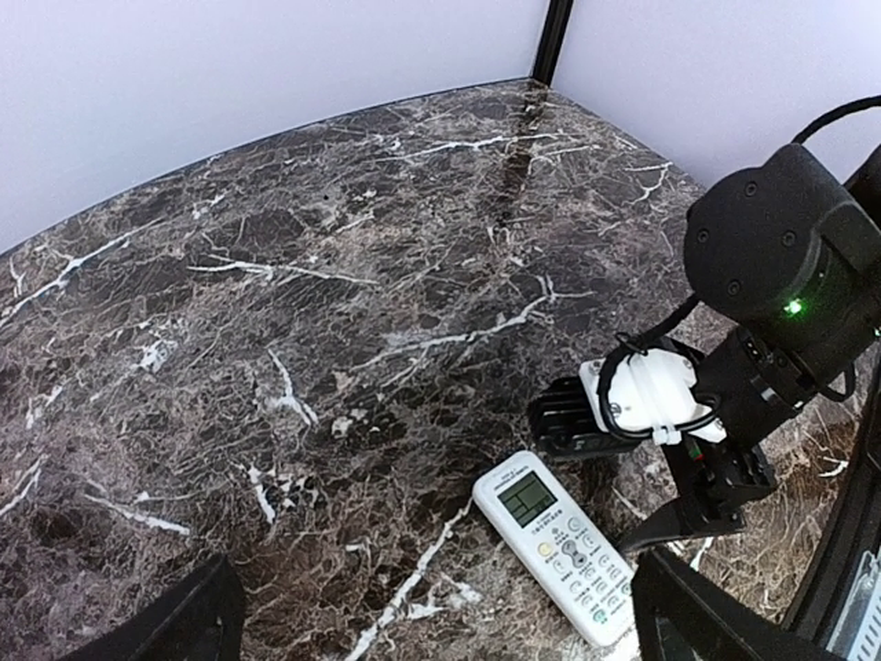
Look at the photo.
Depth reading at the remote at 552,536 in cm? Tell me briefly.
Its depth is about 25.5 cm.
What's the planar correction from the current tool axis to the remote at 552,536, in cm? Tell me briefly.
It's 7.0 cm right and 12.6 cm down.
